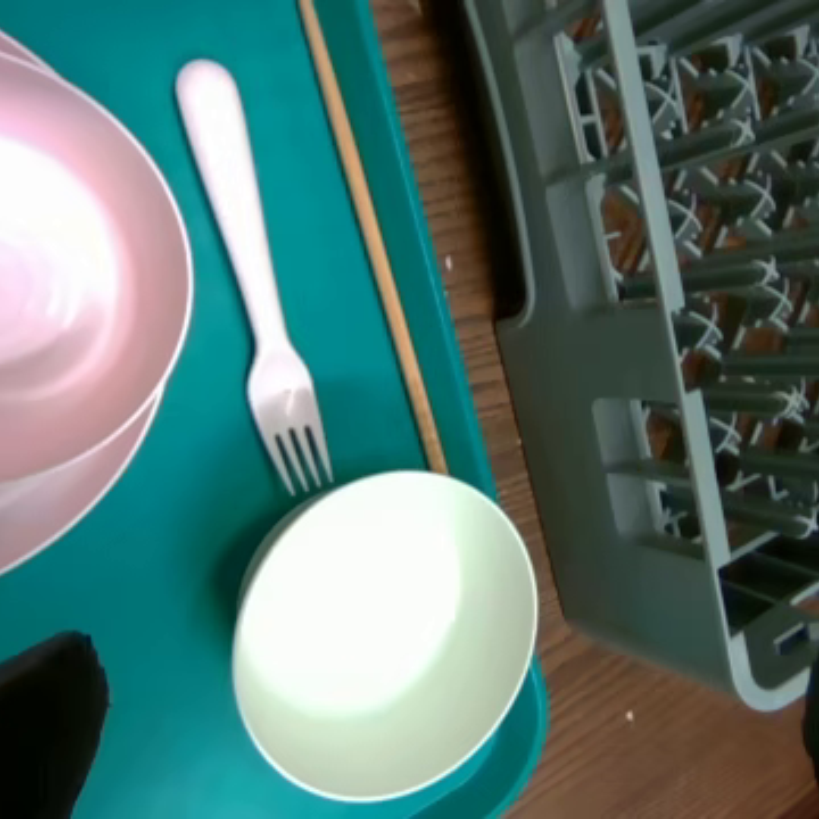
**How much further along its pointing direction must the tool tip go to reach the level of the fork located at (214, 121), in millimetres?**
208 mm.

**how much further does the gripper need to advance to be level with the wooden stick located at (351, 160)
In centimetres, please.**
23 cm.

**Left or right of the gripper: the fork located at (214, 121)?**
Left.

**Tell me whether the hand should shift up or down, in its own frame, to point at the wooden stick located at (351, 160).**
Up.

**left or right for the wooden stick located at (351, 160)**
Left.

